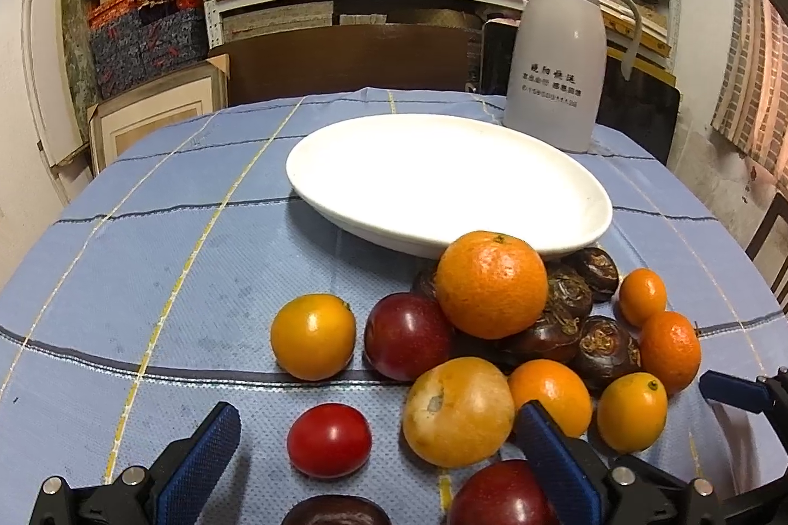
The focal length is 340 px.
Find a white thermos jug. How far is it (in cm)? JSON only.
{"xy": [558, 60], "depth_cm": 28.7}
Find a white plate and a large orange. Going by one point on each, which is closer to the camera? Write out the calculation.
White plate: at (407, 183), depth ~ 26.8 cm
Large orange: at (491, 279), depth ~ 11.5 cm
Comparison: 11.5 < 26.8
Closer to the camera: large orange
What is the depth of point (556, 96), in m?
0.322
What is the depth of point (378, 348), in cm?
13.5
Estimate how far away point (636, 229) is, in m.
0.249
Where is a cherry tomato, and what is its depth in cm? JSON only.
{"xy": [331, 439], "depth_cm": 11.0}
